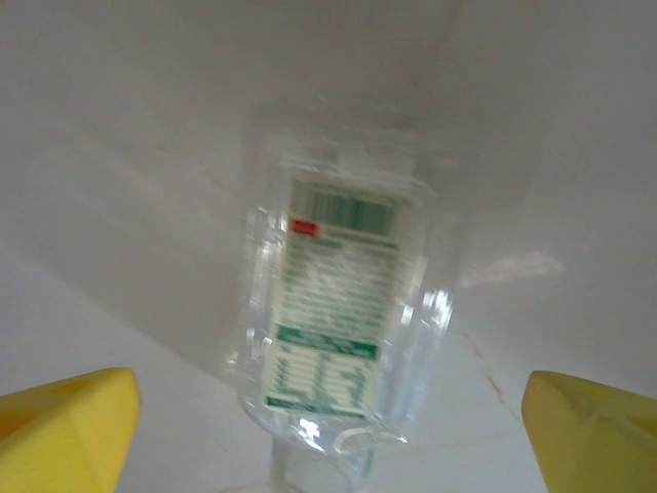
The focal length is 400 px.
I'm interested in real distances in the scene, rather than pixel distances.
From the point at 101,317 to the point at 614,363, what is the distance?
0.228 m

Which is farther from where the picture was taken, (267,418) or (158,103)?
(158,103)

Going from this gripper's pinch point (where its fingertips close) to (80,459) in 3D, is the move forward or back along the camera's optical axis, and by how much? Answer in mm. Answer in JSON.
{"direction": "back", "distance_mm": 20}

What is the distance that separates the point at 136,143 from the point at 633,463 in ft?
0.574

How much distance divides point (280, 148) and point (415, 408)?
4.95 inches

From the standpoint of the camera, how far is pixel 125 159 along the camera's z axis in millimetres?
164

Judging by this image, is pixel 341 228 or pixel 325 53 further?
pixel 325 53

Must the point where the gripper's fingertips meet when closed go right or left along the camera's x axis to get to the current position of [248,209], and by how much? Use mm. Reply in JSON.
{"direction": "left", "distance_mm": 32}

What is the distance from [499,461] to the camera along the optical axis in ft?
0.591

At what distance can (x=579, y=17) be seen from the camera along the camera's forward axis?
4.51 inches

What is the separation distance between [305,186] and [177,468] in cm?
22.0

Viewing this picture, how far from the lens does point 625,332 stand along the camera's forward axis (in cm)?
14.6

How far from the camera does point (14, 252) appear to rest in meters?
0.197

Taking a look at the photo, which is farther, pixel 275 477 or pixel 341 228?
pixel 275 477

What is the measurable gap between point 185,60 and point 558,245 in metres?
0.148

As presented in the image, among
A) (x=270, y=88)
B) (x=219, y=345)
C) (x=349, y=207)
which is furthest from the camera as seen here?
(x=219, y=345)

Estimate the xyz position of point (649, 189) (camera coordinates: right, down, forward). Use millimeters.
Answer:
(102, -18, 127)

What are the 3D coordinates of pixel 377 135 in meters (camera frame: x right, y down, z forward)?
(0.017, -0.038, 0.139)

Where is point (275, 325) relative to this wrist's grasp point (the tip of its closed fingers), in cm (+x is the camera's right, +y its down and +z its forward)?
(-1.4, -1.3, 1.0)

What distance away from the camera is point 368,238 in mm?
89

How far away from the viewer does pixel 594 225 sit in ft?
0.441

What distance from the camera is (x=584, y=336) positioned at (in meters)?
0.150

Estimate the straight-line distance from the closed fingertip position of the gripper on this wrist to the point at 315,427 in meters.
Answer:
0.041

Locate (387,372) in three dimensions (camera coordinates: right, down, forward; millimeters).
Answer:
(16, 33, 106)

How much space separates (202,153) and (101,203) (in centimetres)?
5.7

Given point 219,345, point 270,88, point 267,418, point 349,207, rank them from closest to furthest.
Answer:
1. point 349,207
2. point 267,418
3. point 270,88
4. point 219,345

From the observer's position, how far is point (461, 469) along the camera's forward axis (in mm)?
187
